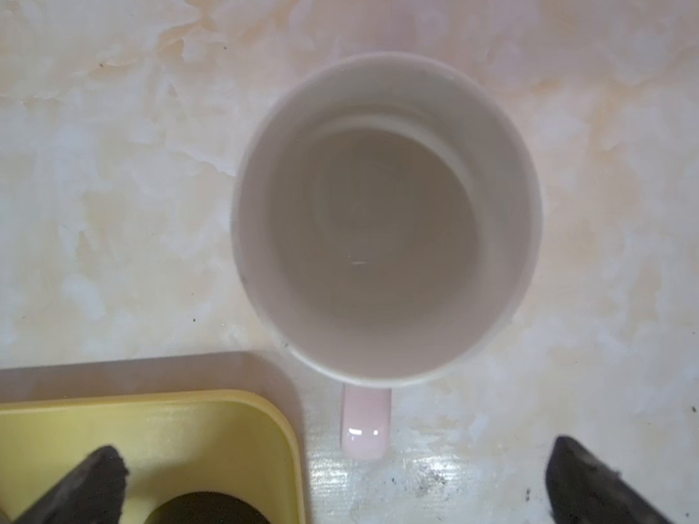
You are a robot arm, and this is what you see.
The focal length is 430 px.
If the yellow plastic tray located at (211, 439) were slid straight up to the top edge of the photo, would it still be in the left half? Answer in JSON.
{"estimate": "yes"}

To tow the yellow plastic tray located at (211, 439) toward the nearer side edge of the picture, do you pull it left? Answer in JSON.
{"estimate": "yes"}

